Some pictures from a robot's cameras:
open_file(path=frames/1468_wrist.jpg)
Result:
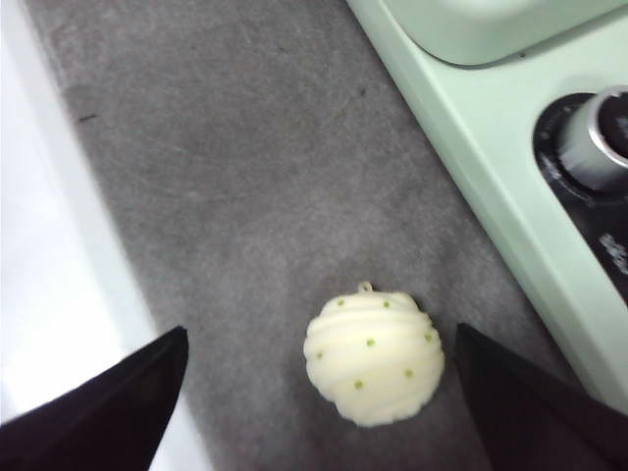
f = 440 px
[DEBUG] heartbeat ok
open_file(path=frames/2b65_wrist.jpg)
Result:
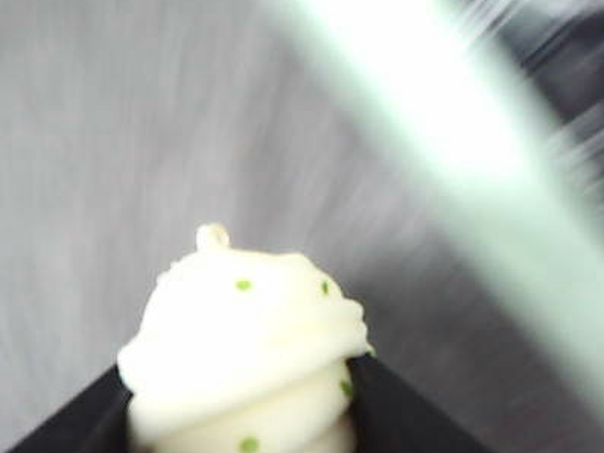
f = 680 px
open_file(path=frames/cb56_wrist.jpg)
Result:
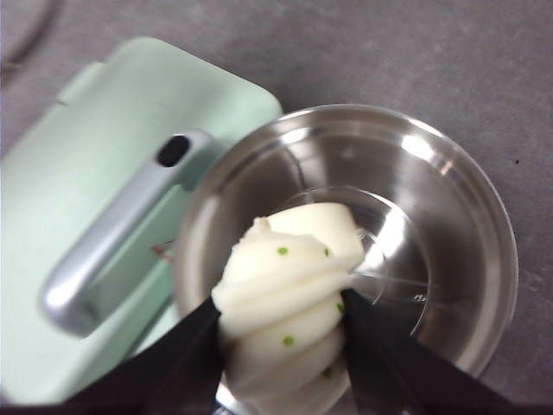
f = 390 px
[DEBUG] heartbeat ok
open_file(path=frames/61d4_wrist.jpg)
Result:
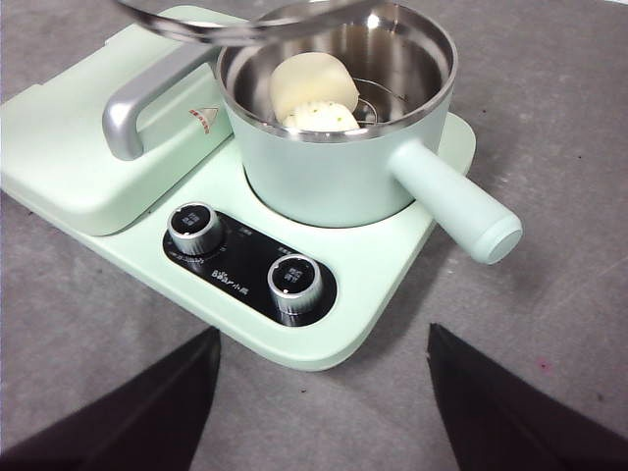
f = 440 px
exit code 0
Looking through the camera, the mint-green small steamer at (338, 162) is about 26 cm away.
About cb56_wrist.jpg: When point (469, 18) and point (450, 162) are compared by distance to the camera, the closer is point (450, 162).
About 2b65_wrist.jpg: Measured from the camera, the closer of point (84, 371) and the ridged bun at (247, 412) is the ridged bun at (247, 412).
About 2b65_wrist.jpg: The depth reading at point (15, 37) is 20 cm.
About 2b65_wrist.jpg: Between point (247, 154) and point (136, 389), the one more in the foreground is point (136, 389).
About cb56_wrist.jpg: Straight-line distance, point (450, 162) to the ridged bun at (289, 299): 13 cm.
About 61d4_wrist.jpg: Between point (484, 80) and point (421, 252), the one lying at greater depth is point (484, 80).
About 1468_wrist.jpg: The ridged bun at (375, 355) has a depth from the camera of 17 cm.
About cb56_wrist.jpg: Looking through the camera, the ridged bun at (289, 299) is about 10 cm away.
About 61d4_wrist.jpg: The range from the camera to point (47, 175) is 32 cm.
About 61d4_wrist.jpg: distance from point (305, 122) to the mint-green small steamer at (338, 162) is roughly 4 cm
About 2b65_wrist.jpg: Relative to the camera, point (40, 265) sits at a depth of 19 cm.
